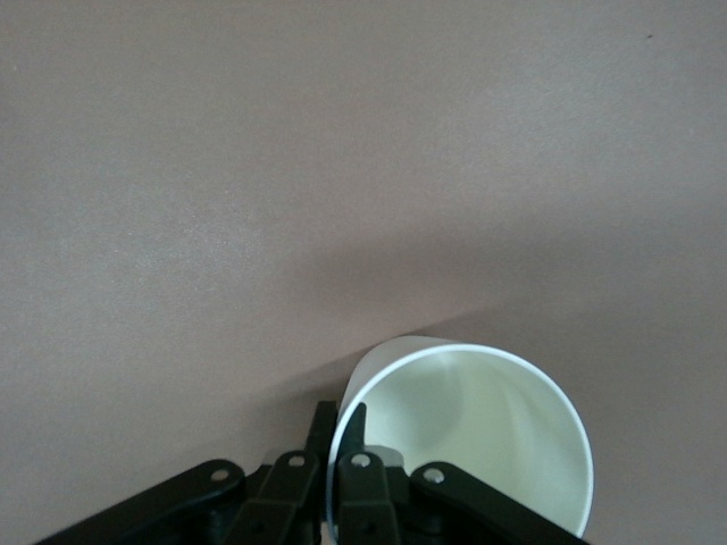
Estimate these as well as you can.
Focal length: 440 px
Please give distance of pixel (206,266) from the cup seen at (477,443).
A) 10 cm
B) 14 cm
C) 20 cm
B) 14 cm
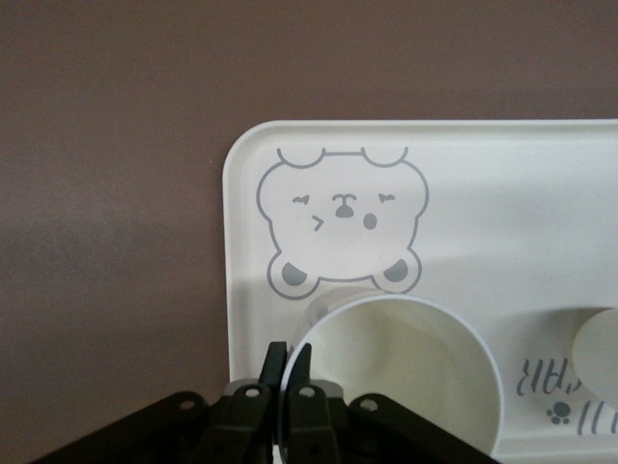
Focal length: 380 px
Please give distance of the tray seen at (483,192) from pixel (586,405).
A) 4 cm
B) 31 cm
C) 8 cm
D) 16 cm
D) 16 cm
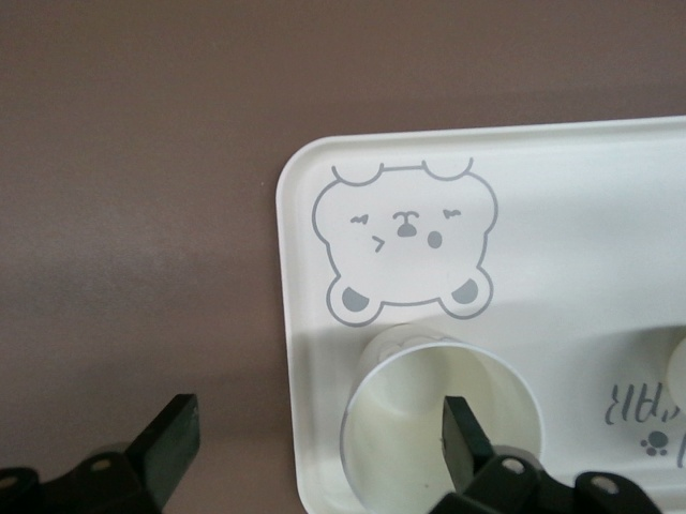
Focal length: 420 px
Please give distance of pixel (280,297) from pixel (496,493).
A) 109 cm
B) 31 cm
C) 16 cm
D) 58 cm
C) 16 cm
